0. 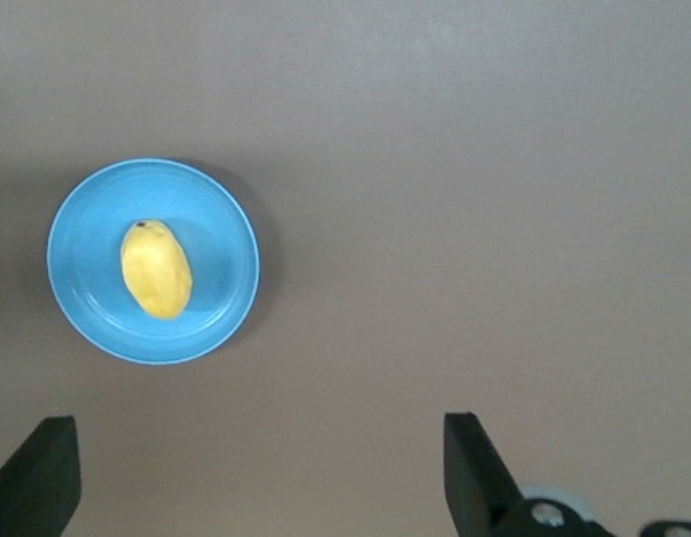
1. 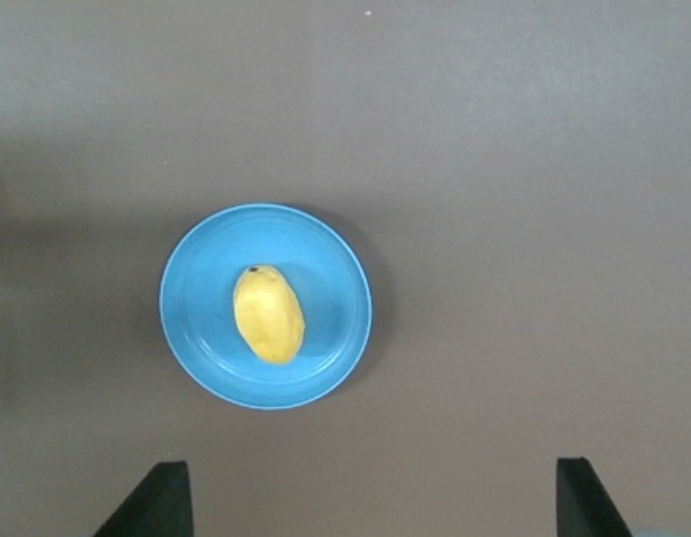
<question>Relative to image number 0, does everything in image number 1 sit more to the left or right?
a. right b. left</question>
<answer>a</answer>
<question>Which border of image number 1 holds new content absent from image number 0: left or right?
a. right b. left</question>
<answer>b</answer>
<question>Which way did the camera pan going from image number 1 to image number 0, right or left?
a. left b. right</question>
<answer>b</answer>
